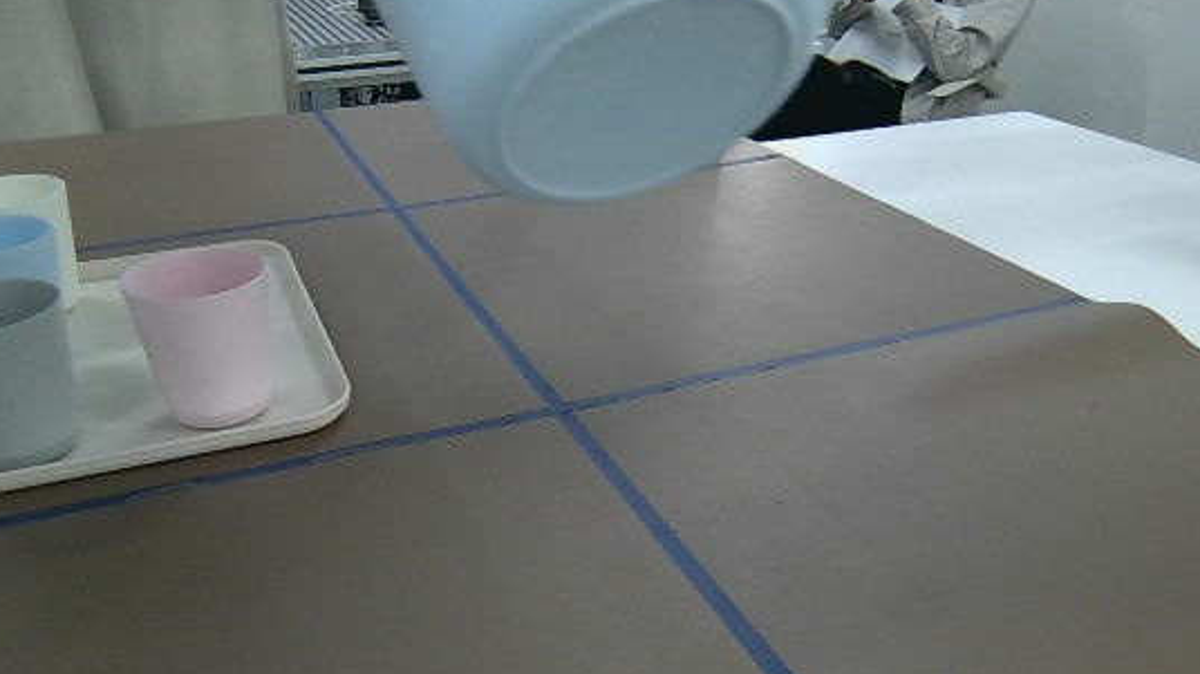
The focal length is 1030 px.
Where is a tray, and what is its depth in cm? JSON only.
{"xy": [128, 424], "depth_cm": 58.8}
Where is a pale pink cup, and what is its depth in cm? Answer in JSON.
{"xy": [198, 301], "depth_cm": 53.1}
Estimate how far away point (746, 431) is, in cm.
58.0
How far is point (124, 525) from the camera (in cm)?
50.8
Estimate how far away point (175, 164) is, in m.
1.043
